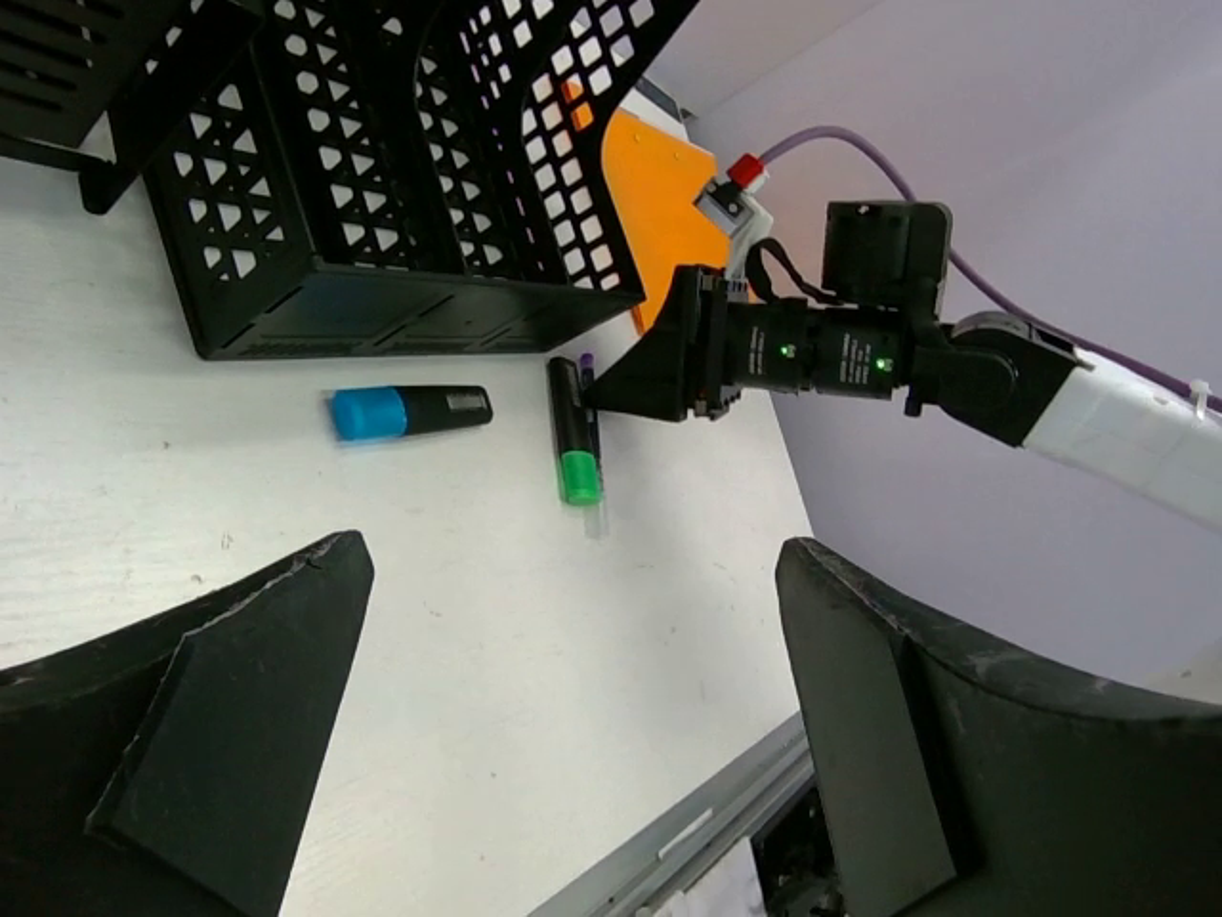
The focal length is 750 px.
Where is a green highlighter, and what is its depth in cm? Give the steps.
Pixel: (569, 425)
Endpoints: (559, 357), (583, 504)
Apparent size = sqrt((583 - 559)^2 + (504 - 357)^2) = 149 px
Physical size: about 10.6 cm
Distance from the camera = focal length * physical size / apparent size = 750 * 10.6 / 149 = 53.4 cm
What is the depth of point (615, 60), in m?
0.493
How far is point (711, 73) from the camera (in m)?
0.886
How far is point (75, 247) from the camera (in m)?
0.294
